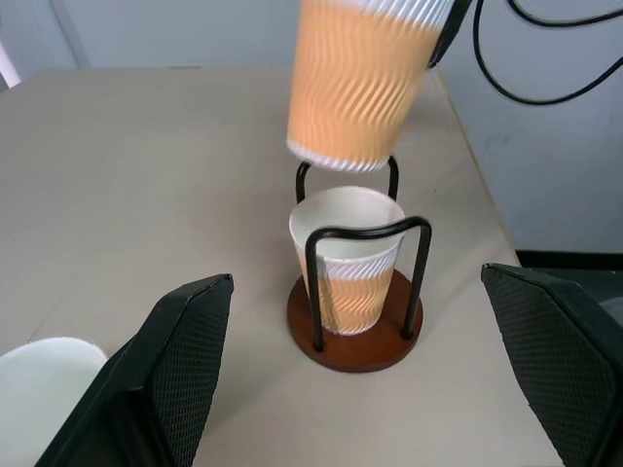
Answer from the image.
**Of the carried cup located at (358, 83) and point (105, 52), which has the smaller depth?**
The carried cup located at (358, 83).

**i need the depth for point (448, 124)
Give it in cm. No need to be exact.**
About 48 centimetres.

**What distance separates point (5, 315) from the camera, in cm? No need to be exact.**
About 32 centimetres.

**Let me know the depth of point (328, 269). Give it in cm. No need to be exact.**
About 23 centimetres.

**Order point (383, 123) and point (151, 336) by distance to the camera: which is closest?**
Point (151, 336).

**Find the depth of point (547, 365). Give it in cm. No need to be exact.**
About 7 centimetres.

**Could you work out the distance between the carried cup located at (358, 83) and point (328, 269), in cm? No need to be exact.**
About 10 centimetres.

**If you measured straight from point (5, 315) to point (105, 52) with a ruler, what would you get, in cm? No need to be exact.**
About 68 centimetres.

